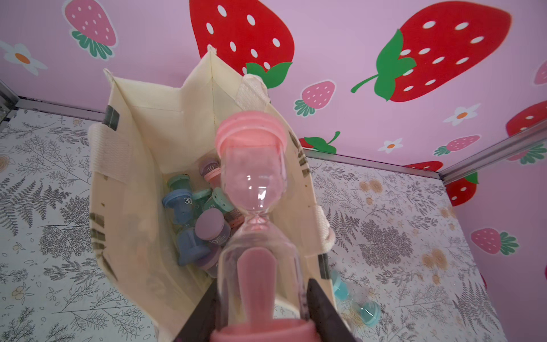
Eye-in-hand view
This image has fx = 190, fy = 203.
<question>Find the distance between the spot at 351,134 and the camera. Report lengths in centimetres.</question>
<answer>48.5</answer>
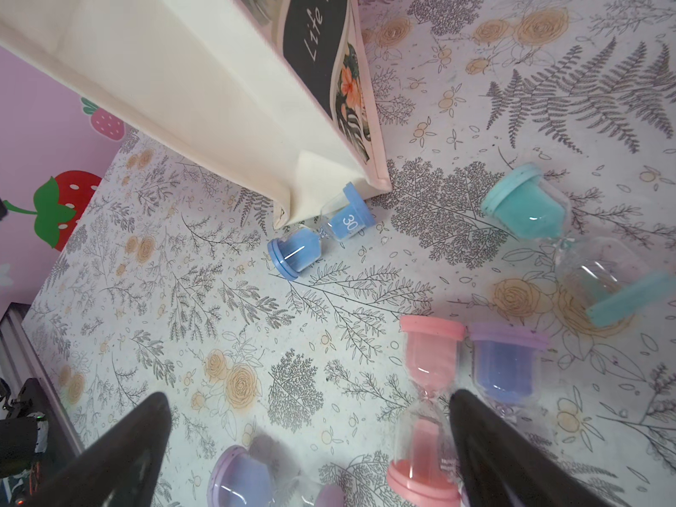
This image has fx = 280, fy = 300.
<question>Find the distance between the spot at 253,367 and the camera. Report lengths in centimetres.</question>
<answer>28.2</answer>
